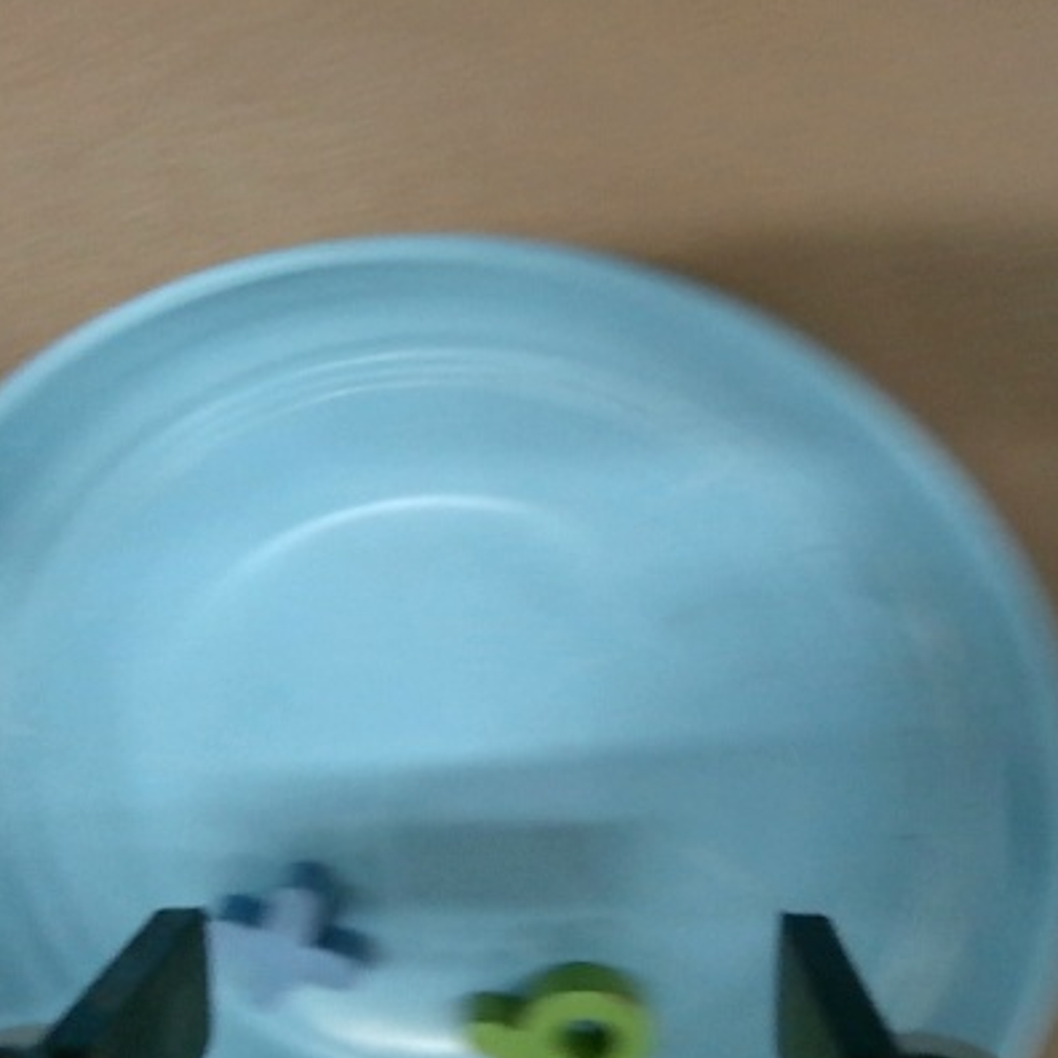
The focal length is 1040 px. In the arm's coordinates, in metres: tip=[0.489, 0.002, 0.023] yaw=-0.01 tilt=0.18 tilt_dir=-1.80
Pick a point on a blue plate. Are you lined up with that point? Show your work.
Blue plate: pixel (498, 581)
Spot straight below the gripper: (505, 885)
Gap right in the picture ≈ 0.001 m
Gap up in the picture ≈ 0.058 m
Picture right, in the arm's axes = (cos(yaw), sin(yaw)) = (cos(-0.01), sin(-0.01)) = (1.000, -0.010)
Picture up, in the arm's axes = (-sin(yaw), cos(yaw)) = (0.010, 1.000)
Move = gap right * picture right + gap up * picture up = 0.001 * (1.000, -0.010) + 0.058 * (0.010, 1.000) = (0.002, 0.058) m
Target = tip + move = (0.489, 0.002) + (0.002, 0.058) = (0.491, 0.060) m
Length of the move = sqrt(0.002^2 + 0.058^2) = 0.058 m
Lined up (within 0.02 m)? 0.058 >= 0.02, so no
